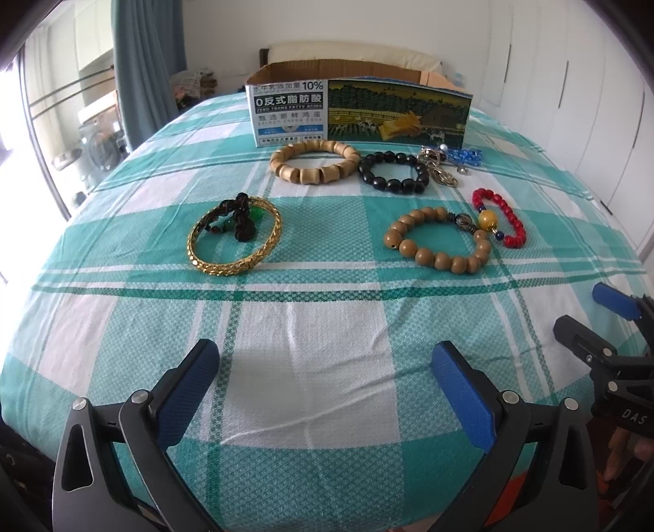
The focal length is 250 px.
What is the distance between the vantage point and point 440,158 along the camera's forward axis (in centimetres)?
23.7

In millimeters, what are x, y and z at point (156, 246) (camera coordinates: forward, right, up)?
(157, -125, 18)

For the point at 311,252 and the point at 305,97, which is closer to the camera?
the point at 311,252

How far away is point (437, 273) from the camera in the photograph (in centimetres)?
14.2

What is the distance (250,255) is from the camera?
151mm

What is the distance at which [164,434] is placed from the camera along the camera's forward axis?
54mm

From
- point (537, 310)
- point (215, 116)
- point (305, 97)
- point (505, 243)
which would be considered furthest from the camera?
point (215, 116)

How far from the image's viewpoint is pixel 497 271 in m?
0.143

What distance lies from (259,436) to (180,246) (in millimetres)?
134

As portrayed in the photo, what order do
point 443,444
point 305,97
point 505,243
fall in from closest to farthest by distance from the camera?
point 443,444 < point 505,243 < point 305,97

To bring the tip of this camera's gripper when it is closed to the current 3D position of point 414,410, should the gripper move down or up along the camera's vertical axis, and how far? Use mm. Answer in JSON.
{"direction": "down", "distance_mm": 25}

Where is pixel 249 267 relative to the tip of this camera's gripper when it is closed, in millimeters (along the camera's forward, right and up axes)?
(12, -43, 37)

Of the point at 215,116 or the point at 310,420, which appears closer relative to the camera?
the point at 310,420

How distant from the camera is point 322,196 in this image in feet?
0.632

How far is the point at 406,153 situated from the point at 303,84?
13.9 centimetres

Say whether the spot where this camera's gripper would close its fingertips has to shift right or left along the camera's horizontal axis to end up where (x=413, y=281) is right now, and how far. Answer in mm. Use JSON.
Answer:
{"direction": "right", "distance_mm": 50}

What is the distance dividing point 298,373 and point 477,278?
0.121 metres

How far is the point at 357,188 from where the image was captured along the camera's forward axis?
7.98 inches

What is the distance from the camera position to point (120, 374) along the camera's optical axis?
0.095 m

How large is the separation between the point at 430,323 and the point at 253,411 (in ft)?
0.310

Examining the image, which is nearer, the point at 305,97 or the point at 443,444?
the point at 443,444

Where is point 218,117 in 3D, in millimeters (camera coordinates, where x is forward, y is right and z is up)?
(394, -206, 299)

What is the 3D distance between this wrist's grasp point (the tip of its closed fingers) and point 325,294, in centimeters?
2.3

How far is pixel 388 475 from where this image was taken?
73mm

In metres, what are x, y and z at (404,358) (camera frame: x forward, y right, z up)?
(0.108, 0.037, -0.041)

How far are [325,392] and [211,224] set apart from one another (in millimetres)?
139

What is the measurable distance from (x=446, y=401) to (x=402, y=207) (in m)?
0.142
